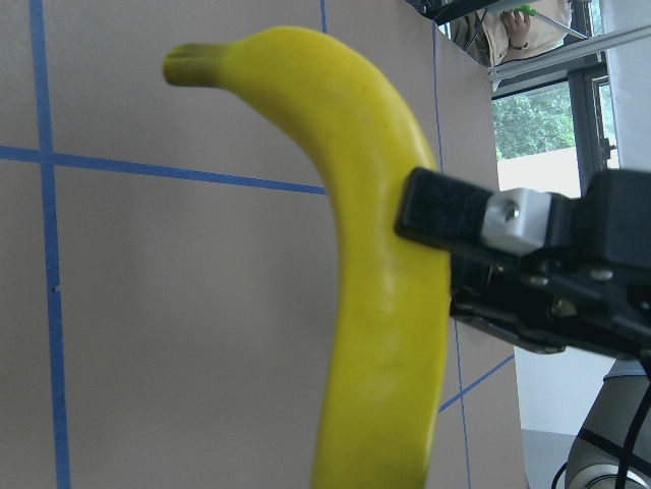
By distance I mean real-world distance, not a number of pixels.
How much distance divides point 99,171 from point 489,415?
1044mm

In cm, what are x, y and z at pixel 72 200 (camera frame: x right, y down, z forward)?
(-20.7, -3.8, 38.5)

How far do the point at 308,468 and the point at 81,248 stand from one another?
15.22 inches

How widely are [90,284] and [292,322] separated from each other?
0.259 metres

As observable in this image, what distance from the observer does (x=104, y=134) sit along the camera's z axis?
0.411 metres

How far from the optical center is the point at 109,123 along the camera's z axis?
41.6cm

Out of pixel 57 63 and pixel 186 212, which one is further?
pixel 186 212

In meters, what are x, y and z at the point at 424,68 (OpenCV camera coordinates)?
(0.207, -0.370, 0.985)

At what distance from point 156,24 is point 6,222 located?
242 mm

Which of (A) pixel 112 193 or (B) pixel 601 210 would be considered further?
(A) pixel 112 193

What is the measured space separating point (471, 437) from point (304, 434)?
0.583 metres

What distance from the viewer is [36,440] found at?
349 mm

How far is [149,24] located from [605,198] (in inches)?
17.40

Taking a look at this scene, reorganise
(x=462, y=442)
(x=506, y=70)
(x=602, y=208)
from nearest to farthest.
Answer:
1. (x=602, y=208)
2. (x=462, y=442)
3. (x=506, y=70)

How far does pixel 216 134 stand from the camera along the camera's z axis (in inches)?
20.27

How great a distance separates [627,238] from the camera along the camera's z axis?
167 mm

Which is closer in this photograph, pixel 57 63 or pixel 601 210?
pixel 601 210

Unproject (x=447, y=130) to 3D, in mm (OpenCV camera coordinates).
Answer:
(272, -258, 1057)

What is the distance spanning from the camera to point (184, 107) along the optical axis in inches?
19.05

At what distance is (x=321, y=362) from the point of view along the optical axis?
63.0cm

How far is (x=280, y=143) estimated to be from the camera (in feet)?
1.966

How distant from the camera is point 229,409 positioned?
498mm

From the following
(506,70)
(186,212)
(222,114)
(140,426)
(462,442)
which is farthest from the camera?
(506,70)
